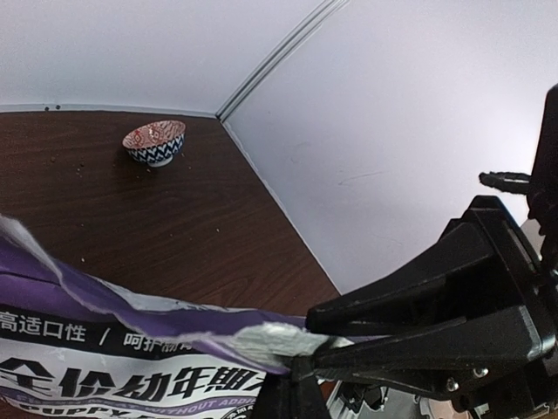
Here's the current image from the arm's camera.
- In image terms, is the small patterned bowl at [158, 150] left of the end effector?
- yes
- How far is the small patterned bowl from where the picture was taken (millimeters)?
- 439 mm
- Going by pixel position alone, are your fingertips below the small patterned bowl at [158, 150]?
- yes
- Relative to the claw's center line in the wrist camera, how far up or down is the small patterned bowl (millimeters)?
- up 7 mm
